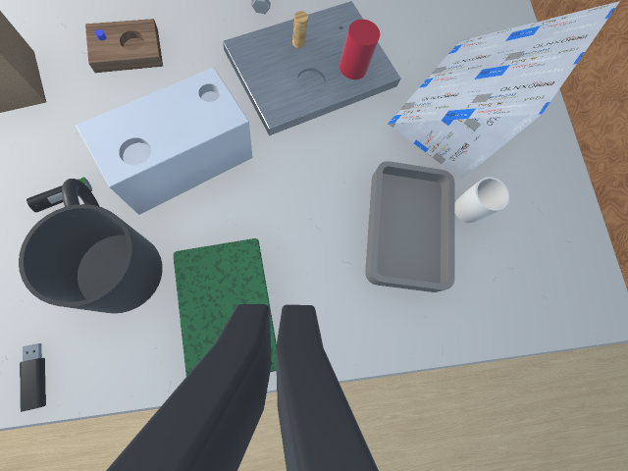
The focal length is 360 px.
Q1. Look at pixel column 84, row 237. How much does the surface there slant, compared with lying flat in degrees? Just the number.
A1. 90

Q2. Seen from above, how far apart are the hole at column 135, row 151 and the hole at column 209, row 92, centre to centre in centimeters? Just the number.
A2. 8.0

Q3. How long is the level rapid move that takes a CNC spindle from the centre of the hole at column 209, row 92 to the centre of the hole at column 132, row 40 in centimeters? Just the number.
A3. 13.3

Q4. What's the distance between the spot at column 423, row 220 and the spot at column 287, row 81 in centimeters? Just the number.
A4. 20.5

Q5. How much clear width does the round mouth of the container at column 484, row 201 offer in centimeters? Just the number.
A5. 3.1

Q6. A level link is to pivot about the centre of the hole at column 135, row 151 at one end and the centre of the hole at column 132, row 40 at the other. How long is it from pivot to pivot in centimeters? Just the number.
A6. 16.0

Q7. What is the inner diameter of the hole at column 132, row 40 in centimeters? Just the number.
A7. 2.5

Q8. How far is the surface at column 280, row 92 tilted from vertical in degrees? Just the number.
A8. 90

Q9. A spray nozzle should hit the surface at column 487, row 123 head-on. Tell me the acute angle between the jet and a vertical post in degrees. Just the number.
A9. 90

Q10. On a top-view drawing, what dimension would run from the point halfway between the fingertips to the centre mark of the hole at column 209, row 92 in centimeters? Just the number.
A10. 21.1

